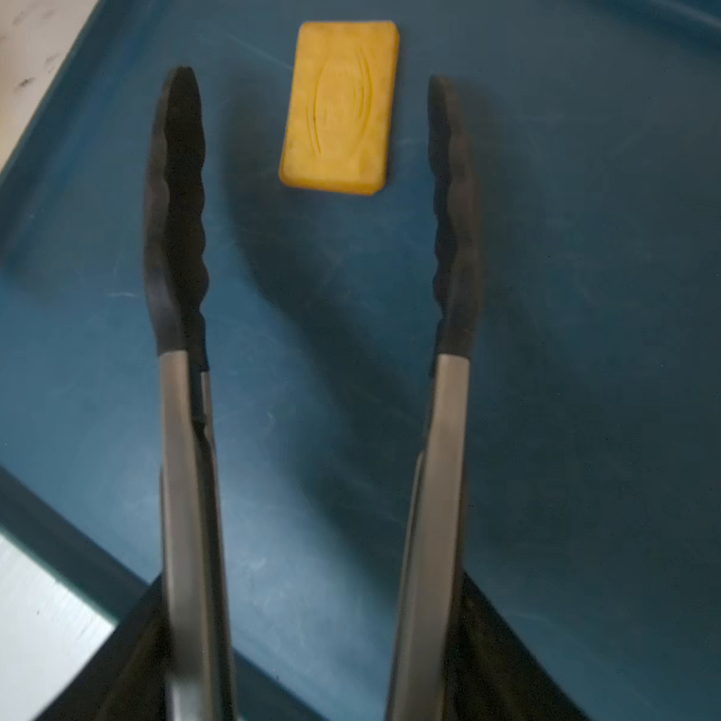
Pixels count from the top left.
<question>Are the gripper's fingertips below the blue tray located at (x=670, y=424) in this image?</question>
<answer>Yes.</answer>
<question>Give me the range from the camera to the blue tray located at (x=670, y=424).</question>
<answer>About 127 millimetres.</answer>
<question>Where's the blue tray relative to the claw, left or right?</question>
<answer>Right.</answer>
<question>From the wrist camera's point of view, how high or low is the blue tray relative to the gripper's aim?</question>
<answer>Up 13 millimetres.</answer>
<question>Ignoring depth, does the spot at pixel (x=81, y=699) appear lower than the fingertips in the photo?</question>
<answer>Yes.</answer>
